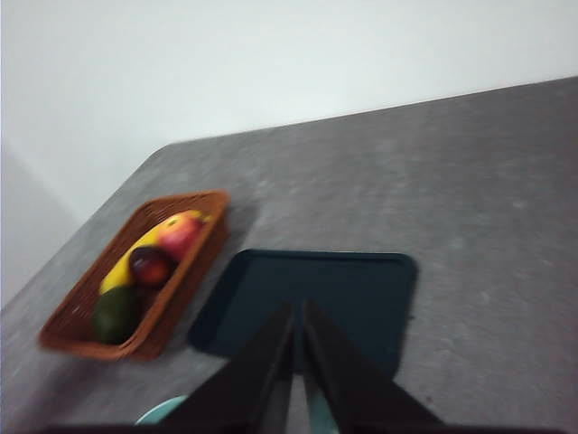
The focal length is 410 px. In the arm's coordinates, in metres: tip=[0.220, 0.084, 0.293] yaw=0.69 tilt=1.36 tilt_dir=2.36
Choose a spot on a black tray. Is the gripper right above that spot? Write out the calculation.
Black tray: pixel (364, 289)
Spot straight below the gripper: below the picture
Gap right in the picture ~ -0.027 m
Gap up in the picture ~ 0.255 m
Picture right, in the arm's axes = (cos(yaw), sin(yaw)) = (cos(0.69), sin(0.69)) = (0.771, 0.637)
Picture up, in the arm's axes = (-sin(yaw), cos(yaw)) = (-0.637, 0.771)
Move = gap right * picture right + gap up * picture up = -0.027 * (0.771, 0.637) + 0.255 * (-0.637, 0.771) = (-0.183, 0.179) m
Target = tip + move = (0.220, 0.084) + (-0.183, 0.179) = (0.037, 0.263) m
Distance to move = sqrt((-0.183)**2 + 0.179**2) = 0.256 m
Lined up (within 0.02 m)? 0.256 >= 0.02, so no
